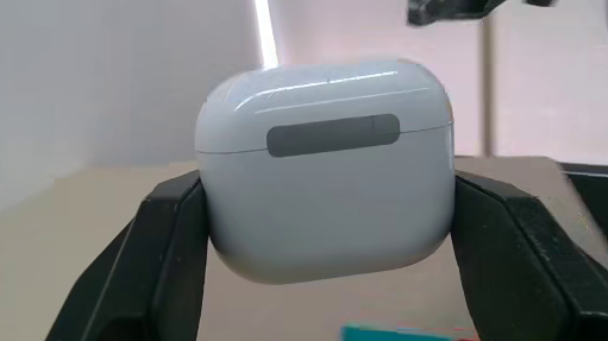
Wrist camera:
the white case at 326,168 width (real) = 4.9 centimeters
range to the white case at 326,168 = 8.9 centimeters
